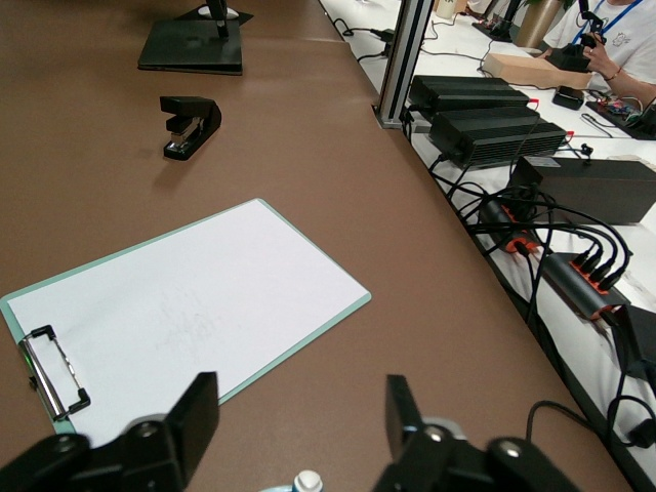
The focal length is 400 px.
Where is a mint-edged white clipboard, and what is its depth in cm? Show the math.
Position in the image: (186, 309)
Edge pixels: (72, 365), (336, 263)
Apparent size = √((336 - 72)² + (365 - 263)²) = 283 px
True size ≈ 28.4 cm
Distance = focal length × true size / apparent size = 400 × 28.4 / 283 = 40.1 cm
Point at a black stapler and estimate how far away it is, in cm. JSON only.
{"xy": [187, 125], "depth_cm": 58.8}
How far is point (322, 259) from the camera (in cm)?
48.6
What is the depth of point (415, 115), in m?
0.858
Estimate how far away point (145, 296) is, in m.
0.407
